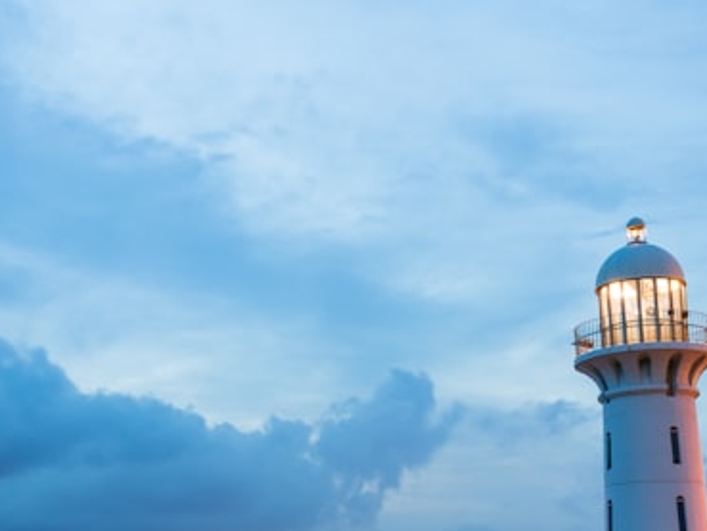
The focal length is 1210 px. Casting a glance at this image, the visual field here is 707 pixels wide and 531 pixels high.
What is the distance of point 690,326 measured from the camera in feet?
126

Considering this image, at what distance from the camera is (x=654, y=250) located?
39316mm

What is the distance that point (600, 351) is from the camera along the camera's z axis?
38.3 m

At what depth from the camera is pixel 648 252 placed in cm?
3927

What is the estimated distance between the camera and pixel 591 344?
3932 centimetres
